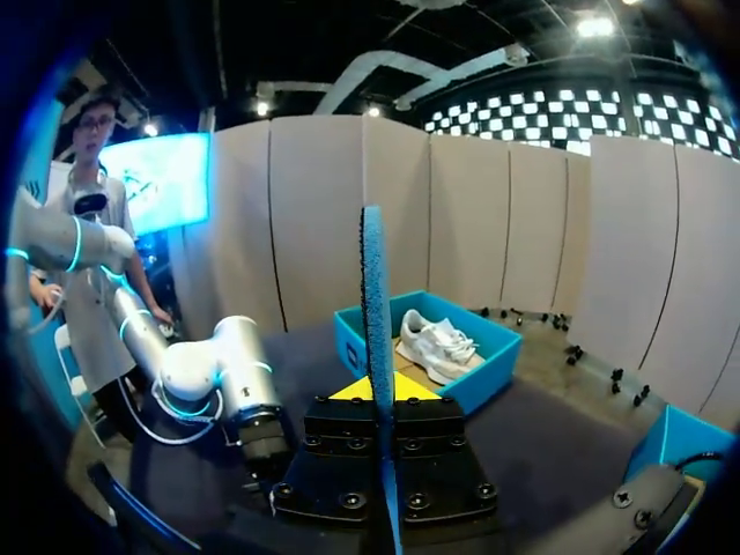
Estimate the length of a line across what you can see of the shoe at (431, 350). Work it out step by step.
Actual span ≈ 12.6 cm
Opposite edges: (420, 365), (451, 326)
Span in pixels = √((451 - 420)² + (365 - 326)²) = 50 px
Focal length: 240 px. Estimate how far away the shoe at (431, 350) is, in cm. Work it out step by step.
Depth = focal length × actual span / span in pixels = 240 × 12.6 / 50 = 60.5 cm
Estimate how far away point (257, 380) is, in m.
0.318
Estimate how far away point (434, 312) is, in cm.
72.1
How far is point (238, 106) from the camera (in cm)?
364.8
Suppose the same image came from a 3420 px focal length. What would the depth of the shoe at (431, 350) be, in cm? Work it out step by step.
Depth = focal length × actual span / span in pixels = 3420 × 12.6 / 50 = 861.8 cm
